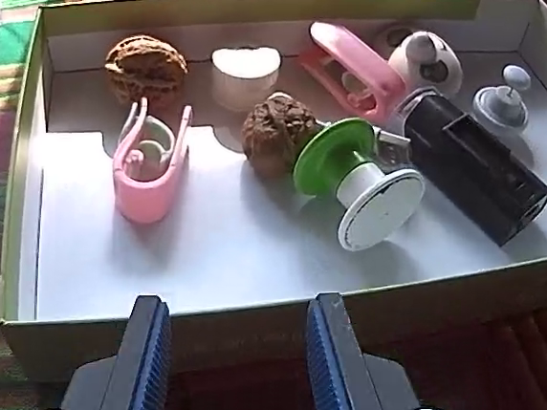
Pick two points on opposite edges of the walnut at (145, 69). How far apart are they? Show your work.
True span ≈ 3.3 cm
Opposite edges: (103, 69), (187, 69)
Span in the image = 187 - 103 = 84 px
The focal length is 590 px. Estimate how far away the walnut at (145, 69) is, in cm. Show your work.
Distance = focal length · true span / span in the image = 590 · 3.3 / 84 = 23.2 cm
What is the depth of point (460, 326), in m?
0.18
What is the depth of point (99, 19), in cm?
23.7
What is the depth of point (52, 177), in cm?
20.8
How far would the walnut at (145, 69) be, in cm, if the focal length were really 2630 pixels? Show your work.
Distance = focal length · true span / span in the image = 2630 · 3.3 / 84 = 103.3 cm
